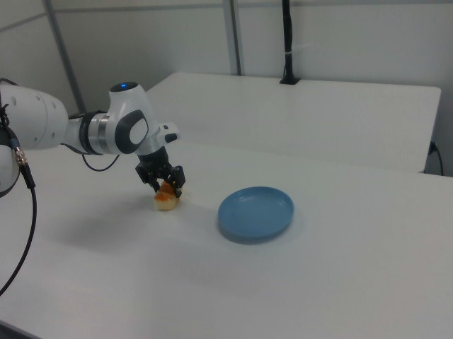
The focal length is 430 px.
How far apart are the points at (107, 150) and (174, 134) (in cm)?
18.9
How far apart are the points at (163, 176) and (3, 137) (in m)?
0.56
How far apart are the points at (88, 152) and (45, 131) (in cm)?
27.2
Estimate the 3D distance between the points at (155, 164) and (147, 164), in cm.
2.0
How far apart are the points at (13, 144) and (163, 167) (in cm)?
53.2
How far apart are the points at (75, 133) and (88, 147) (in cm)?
4.3
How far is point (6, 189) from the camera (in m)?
0.63
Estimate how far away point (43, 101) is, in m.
0.75
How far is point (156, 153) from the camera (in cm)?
110.9
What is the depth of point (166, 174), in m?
1.16
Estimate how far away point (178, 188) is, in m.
1.19
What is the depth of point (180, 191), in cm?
120.2
